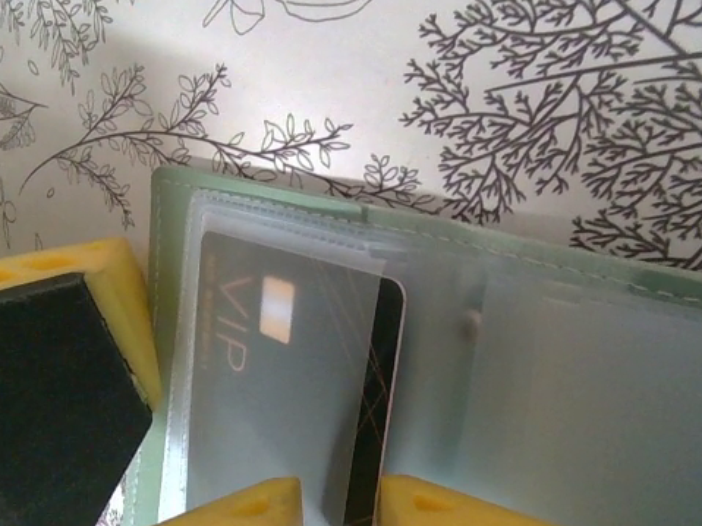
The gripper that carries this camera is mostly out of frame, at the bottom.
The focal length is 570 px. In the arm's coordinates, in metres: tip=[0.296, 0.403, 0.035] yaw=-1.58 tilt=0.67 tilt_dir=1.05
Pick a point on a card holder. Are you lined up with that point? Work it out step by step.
Card holder: at (607, 397)
Where the gripper would land if lowered straight down: (384, 467)
Offset right in the image ≈ 0.037 m
Offset up in the image ≈ 0.020 m
Image right, in the arm's axes = (cos(yaw), sin(yaw)) = (cos(-1.58), sin(-1.58)) = (-0.009, -1.000)
Image up, in the arm's axes = (-sin(yaw), cos(yaw)) = (1.000, -0.009)
Move = offset right · image right + offset up · image up = 0.037 · (-0.009, -1.000) + 0.020 · (1.000, -0.009) = (0.020, -0.037) m
Target = tip + move = (0.296, 0.403) + (0.020, -0.037) = (0.316, 0.366) m
Distance to move = √(0.020² + (-0.037)²) = 0.042 m
Lined up (within 0.02 m)? 0.042 ≥ 0.02, so no
